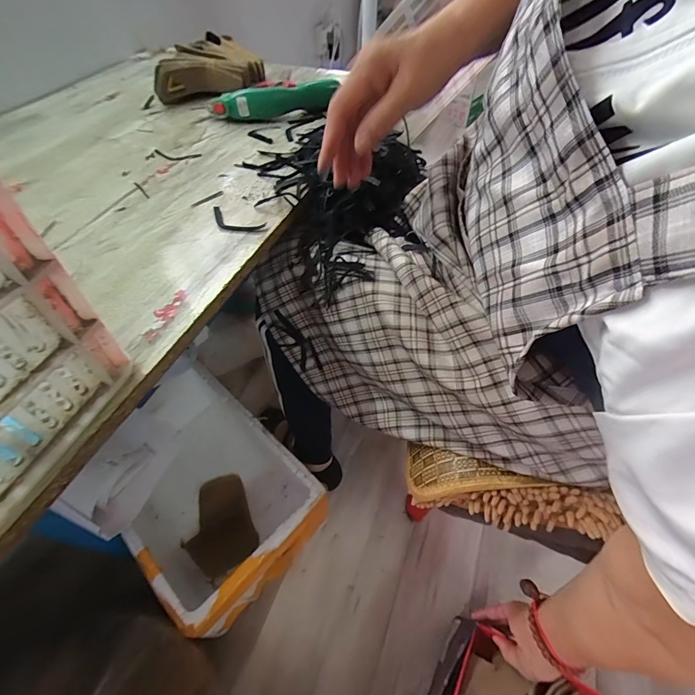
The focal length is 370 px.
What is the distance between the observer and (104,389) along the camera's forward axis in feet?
0.912

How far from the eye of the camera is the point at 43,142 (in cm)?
59.4

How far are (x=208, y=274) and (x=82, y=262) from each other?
14.1 centimetres

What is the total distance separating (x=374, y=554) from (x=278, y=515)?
0.197m

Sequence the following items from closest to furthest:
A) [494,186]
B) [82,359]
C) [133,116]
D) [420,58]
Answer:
[494,186] < [82,359] < [420,58] < [133,116]

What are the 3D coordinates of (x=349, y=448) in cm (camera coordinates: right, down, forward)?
(0.5, 22.7, 82.5)

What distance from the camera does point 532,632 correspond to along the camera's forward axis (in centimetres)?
39.4

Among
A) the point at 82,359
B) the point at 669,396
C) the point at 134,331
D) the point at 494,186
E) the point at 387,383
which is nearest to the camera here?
the point at 669,396

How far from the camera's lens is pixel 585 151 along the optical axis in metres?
0.165

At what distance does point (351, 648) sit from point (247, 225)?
673 millimetres

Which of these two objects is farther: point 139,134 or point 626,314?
point 139,134

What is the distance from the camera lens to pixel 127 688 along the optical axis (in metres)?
0.404

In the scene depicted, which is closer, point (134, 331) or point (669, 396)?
point (669, 396)

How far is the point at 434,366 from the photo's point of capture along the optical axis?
35.9cm

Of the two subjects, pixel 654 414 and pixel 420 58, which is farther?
pixel 420 58

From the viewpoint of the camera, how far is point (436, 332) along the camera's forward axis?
0.375 m

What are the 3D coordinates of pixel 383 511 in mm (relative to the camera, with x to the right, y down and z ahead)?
(72, 329, 734)

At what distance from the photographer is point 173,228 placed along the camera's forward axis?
1.424 ft

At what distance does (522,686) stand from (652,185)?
59.7 centimetres

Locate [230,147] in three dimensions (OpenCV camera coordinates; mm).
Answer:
(-183, -313, 572)

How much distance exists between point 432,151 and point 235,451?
0.678 m

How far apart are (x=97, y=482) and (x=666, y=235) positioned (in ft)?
1.563

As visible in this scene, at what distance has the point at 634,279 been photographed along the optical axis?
0.509ft
